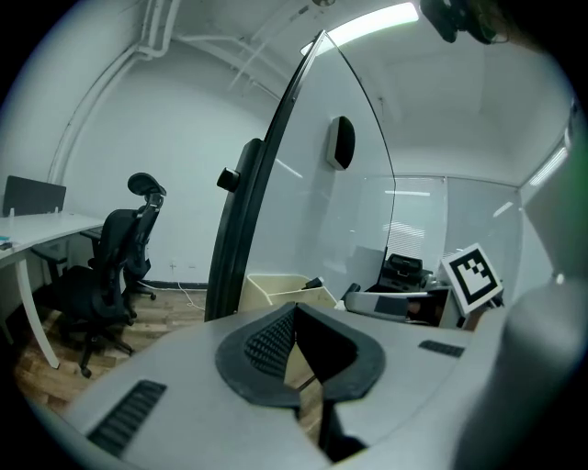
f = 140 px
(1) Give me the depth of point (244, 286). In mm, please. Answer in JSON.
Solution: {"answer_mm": 166}
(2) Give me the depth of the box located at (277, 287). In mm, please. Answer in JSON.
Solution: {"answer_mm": 203}
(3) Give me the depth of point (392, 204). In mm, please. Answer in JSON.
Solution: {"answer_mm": 1012}
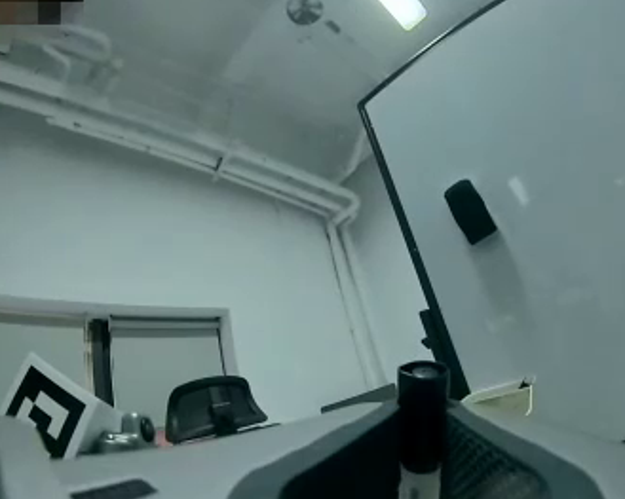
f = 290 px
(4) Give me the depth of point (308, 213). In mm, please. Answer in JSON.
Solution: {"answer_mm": 3071}
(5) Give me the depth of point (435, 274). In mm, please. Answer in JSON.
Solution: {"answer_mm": 475}
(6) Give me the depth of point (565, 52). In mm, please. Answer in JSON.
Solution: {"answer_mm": 326}
